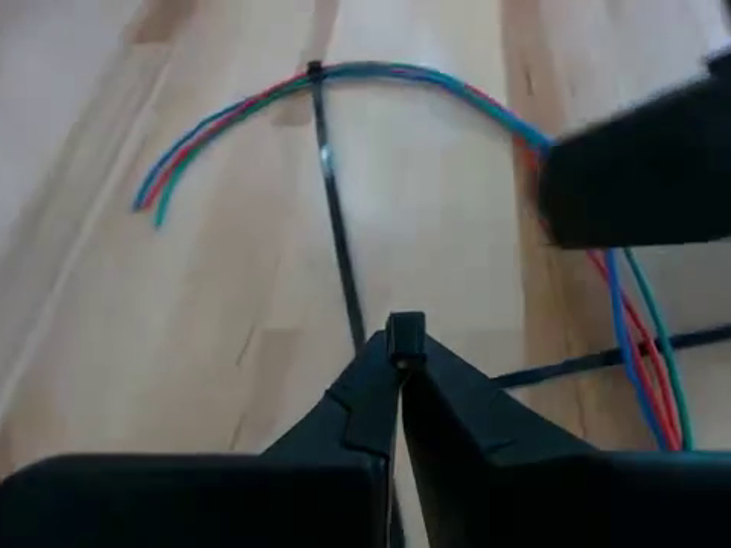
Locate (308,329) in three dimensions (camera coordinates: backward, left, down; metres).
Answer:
(-0.182, 0.021, 0.020)

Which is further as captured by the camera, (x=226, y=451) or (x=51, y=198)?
(x=51, y=198)

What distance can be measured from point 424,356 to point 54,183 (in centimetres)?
23.5

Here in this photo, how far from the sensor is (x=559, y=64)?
23.7 centimetres

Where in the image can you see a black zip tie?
[334, 213]

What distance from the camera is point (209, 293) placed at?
7.74 inches

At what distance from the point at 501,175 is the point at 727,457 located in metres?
0.179

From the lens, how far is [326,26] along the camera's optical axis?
0.282m

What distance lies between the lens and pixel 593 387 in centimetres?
15.7

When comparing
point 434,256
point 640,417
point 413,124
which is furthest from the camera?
point 413,124

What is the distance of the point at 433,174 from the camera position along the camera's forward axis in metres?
0.213

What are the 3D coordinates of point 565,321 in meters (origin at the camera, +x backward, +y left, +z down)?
(-0.169, -0.068, 0.016)

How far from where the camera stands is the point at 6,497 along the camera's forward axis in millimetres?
35

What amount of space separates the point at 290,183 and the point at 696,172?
0.537 feet

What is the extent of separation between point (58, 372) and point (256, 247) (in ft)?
0.290

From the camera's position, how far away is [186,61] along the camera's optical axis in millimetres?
284

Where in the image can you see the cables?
(383, 75)

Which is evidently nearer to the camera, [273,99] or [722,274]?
[722,274]

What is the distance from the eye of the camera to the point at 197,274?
20.2 cm
